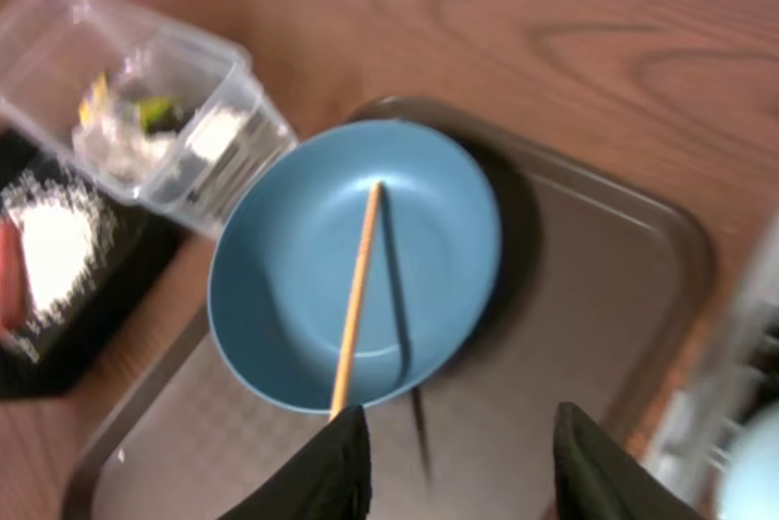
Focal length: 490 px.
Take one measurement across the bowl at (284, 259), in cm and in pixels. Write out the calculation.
Physical size ≈ 20.3 cm
Opposite edges: (242, 381), (467, 155)
Size in pixels = √((467 - 242)² + (381 - 155)²) = 319 px
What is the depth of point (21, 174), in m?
0.51
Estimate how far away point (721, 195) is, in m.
0.31
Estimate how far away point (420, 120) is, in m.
0.40
